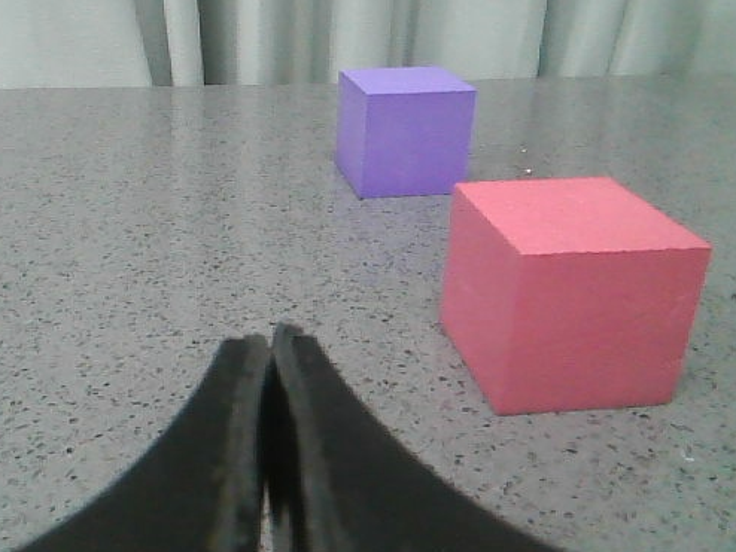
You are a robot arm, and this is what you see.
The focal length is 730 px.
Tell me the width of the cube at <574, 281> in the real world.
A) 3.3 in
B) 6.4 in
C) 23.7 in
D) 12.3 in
A) 3.3 in
